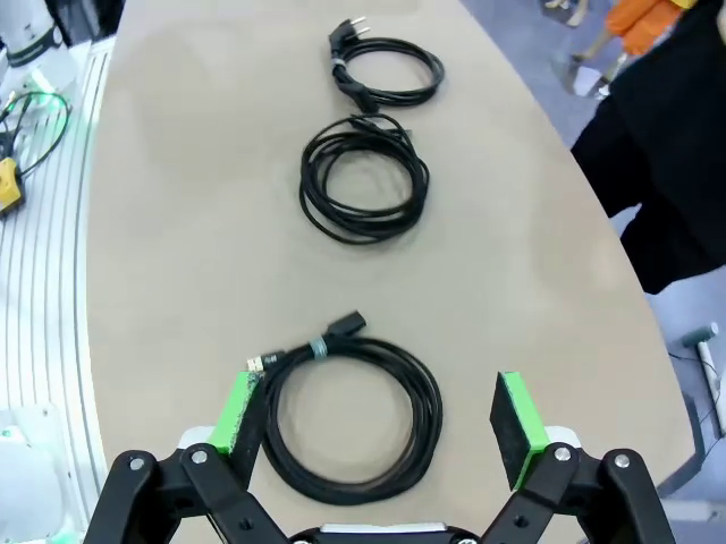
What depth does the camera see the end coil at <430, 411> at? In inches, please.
Estimated at 13.2 inches.
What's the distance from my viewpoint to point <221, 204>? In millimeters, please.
It's about 406 millimeters away.
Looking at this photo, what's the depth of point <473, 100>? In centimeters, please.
It's about 49.5 centimeters away.
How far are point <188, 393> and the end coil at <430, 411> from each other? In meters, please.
I'd say 0.212 meters.
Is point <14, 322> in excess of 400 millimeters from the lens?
yes
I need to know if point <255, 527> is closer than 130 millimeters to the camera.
yes
